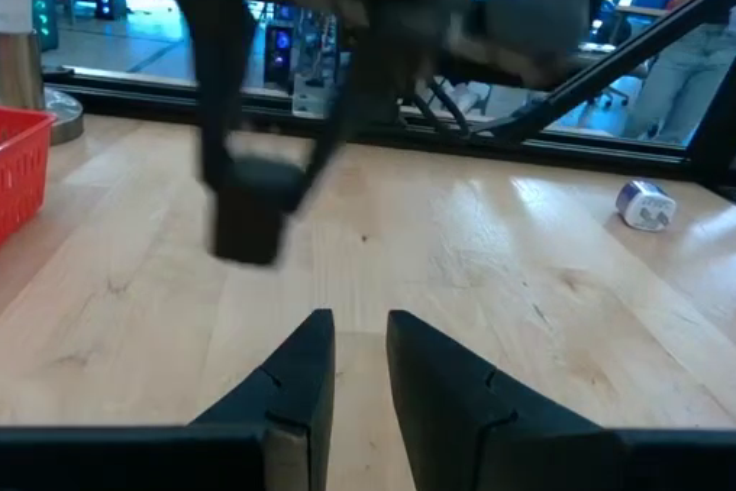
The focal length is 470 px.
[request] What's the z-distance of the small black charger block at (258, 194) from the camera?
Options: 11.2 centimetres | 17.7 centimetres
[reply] 17.7 centimetres
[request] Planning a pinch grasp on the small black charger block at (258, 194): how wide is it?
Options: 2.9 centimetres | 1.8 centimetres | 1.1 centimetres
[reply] 2.9 centimetres
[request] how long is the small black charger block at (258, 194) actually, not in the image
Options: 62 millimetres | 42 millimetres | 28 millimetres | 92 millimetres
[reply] 42 millimetres
